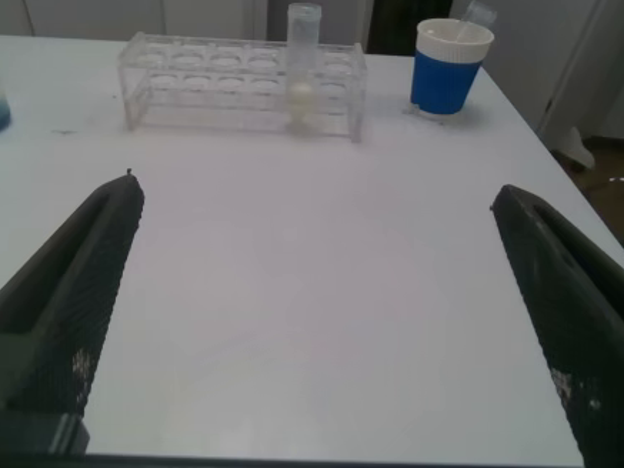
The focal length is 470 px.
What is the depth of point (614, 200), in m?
1.54
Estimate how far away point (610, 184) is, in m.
1.61
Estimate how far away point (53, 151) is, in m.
0.43
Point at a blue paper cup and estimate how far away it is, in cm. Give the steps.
Location: (451, 40)
Edges: (447, 114), (456, 20)
Size in the image = sqrt((456 - 447)^2 + (114 - 20)^2) = 94 px
True size ≈ 10.1 cm
Distance from the camera = focal length * true size / size in the image = 470 * 10.1 / 94 = 50.5 cm
